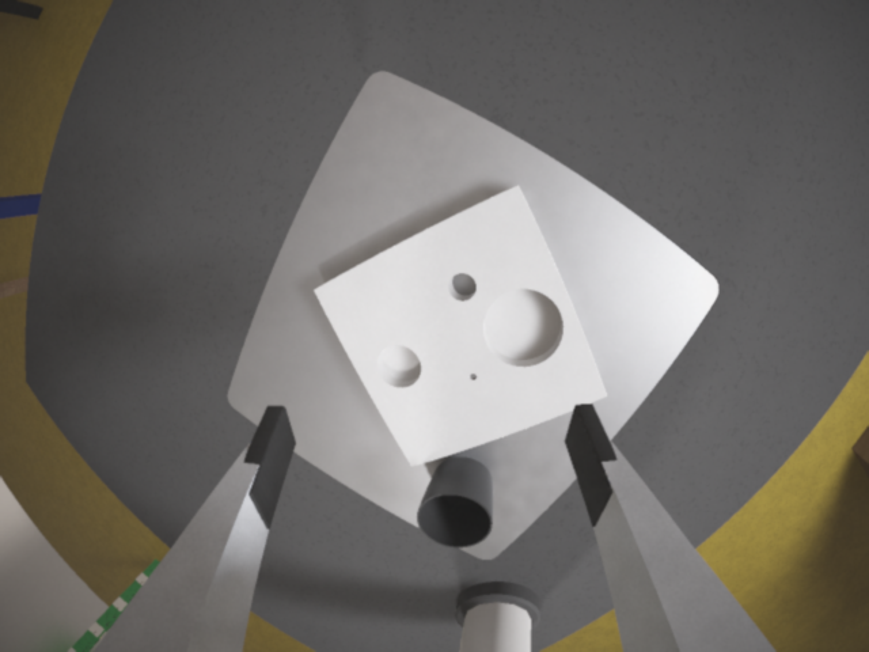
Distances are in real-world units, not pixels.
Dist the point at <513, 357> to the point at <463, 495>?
102 millimetres
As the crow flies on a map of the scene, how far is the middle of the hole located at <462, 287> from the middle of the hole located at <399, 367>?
72 millimetres
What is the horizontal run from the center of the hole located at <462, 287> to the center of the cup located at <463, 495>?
165 millimetres
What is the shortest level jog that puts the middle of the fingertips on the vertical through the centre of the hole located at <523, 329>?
34 millimetres
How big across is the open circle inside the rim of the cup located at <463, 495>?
53 millimetres
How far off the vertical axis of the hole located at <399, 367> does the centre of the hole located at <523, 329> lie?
90 millimetres
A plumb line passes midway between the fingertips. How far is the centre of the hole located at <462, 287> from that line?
19 millimetres
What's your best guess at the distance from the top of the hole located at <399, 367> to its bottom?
13 millimetres
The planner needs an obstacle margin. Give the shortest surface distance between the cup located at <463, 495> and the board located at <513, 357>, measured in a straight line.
12 millimetres
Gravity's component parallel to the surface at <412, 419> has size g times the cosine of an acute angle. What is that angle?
90°
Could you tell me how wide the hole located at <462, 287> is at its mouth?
18 millimetres
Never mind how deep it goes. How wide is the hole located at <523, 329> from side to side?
53 millimetres
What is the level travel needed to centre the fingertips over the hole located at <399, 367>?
65 millimetres
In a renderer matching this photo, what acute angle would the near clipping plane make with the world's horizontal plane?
18°
